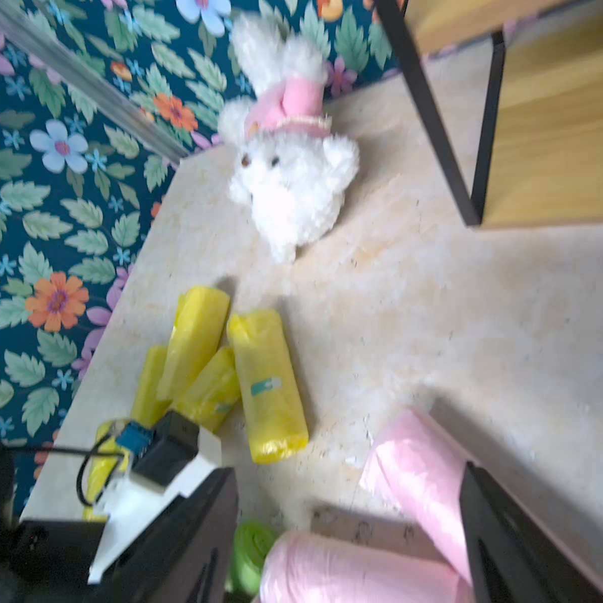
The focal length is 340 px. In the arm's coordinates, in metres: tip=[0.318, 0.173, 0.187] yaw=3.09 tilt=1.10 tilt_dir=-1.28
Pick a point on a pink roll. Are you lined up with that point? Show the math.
Pink roll: pixel (317, 570)
Going straight down, the gripper lands at: (493, 501)
Error right in the picture ≈ -0.106 m
Error up in the picture ≈ -0.038 m
Picture right, in the arm's axes = (cos(yaw), sin(yaw)) = (cos(3.09), sin(3.09)) = (-0.999, 0.052)
Picture up, in the arm's axes = (-sin(yaw), cos(yaw)) = (-0.052, -0.999)
Move = error right × picture right + error up × picture up = -0.106 × (-0.999, 0.052) + (-0.038) × (-0.052, -0.999) = (0.108, 0.032) m
New position = tip + move = (0.318, 0.173) + (0.108, 0.032) = (0.426, 0.205) m
Distance to move = √(0.108² + 0.032²) = 0.113 m
Lined up (within 0.02 m)? 0.113 ≥ 0.02, so no
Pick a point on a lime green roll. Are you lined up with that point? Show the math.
Lime green roll: pixel (257, 536)
Going straight down, the gripper lands at: (493, 501)
Error right in the picture ≈ -0.183 m
Error up in the picture ≈ -0.024 m
Picture right, in the arm's axes = (cos(yaw), sin(yaw)) = (cos(3.09), sin(3.09)) = (-0.999, 0.052)
Picture up, in the arm's axes = (-sin(yaw), cos(yaw)) = (-0.052, -0.999)
Move = error right × picture right + error up × picture up = -0.183 × (-0.999, 0.052) + (-0.024) × (-0.052, -0.999) = (0.184, 0.014) m
New position = tip + move = (0.318, 0.173) + (0.184, 0.014) = (0.502, 0.187) m
Distance to move = √(0.184² + 0.014²) = 0.185 m
Lined up (within 0.02 m)? 0.185 ≥ 0.02, so no
